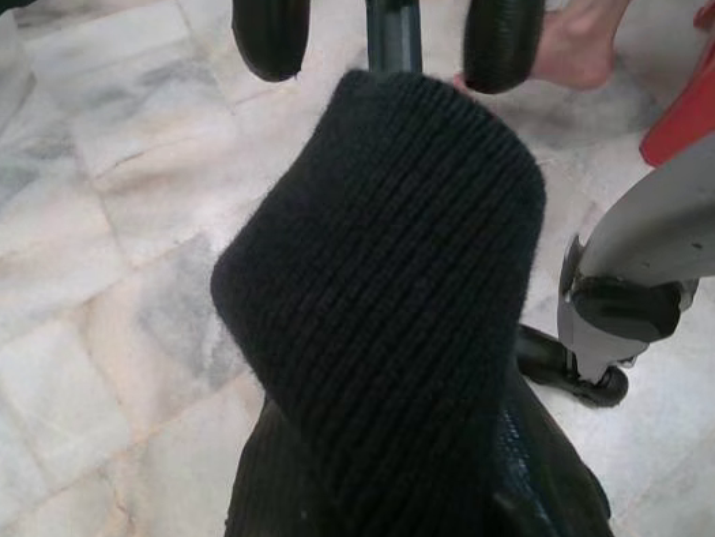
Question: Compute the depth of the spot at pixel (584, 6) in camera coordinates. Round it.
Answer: Its depth is about 29 inches.

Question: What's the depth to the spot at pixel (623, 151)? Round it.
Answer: Roughly 35 inches.

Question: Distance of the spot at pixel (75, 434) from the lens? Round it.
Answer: 32 inches, roughly.

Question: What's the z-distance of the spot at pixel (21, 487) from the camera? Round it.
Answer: Its depth is about 31 inches.

